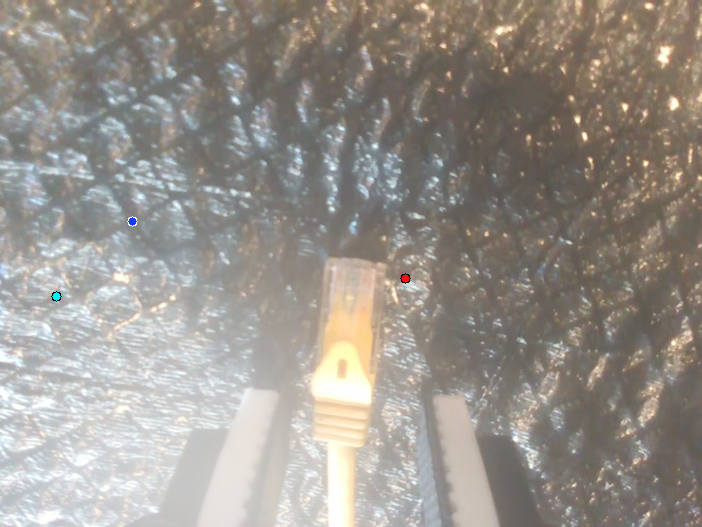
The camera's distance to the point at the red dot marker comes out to 14 centimetres.
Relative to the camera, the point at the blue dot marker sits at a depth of 12 centimetres.
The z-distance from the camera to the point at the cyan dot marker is 13 centimetres.
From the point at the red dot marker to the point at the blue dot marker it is 5 centimetres.
